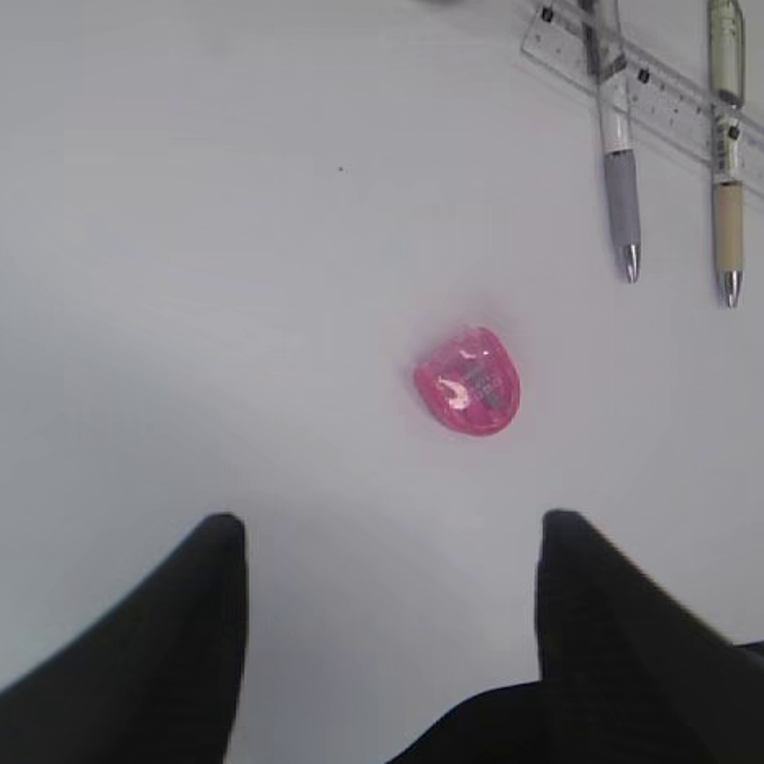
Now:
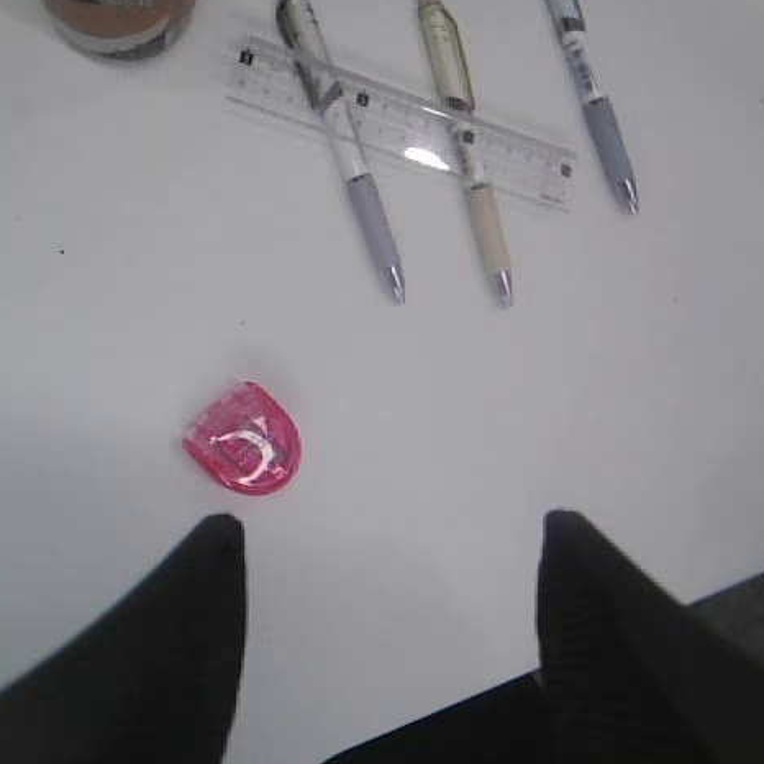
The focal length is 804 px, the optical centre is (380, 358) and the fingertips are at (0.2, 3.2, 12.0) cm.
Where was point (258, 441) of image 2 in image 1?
[481, 386]
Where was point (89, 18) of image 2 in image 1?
out of view
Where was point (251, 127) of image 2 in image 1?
[535, 82]
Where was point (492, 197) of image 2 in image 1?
[741, 196]
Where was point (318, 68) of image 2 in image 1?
[609, 37]
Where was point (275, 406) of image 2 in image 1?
[502, 354]
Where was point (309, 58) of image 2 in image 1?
[601, 26]
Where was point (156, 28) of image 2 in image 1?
out of view
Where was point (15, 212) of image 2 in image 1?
[311, 127]
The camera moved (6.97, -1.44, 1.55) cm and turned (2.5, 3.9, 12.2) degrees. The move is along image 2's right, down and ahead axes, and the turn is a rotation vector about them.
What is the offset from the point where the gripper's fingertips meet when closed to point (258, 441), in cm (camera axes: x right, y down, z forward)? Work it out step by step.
Same point in image 1: (481, 386)
Lens distortion: small
With the camera's turn undone = (481, 386) rotated by (-2.5, -3.9, -12.2) degrees = (434, 405)
Parallax in x = 434 - 258 = 176 px
Pixels from centre = 434 - 380 = 54 px
Depth = (focal length * move right - pixels from centre * move ahead) / parallax = (804 * 6.97 - 54 * 1.55) / 176 = (5603.88 - 83.7) / 176 = 5520.18 / 176 = 31.4 cm
Right of the camera = (x - centre x) * depth / focal length = (258 - 380) * 31.4 / 804 = -4.8 cm
Down from the camera = (y - centre y) * depth / focal length = (441 - 358) * 31.4 / 804 = 3.2 cm
Offset = (right, down, depth) - fingertips = (-4.8, 3.2, 31.4) - (0.2, 3.2, 12.0) = (-5.0, 0.0, 19.4) cm
If I closed now, would that point be between the fingertips? no
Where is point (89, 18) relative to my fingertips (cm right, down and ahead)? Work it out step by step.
Same point in image 1: out of view, so can't triangulate
Estimated depth ~ 28.4 cm
Right of the camera = (x - centre x) * depth / focal length = (89 - 380) * 28.4 / 804 = -10.3 cm
Down from the camera = (y - centre y) * depth / focal length = (18 - 358) * 28.4 / 804 = -12.0 cm
Offset = (right, down, depth) - fingertips = (-10.3, -12.0, 28.4) - (0.2, 3.2, 12.0) = (-10.5, -15.2, 16.4) cm
If I closed now, would that point be between the fingertips? no
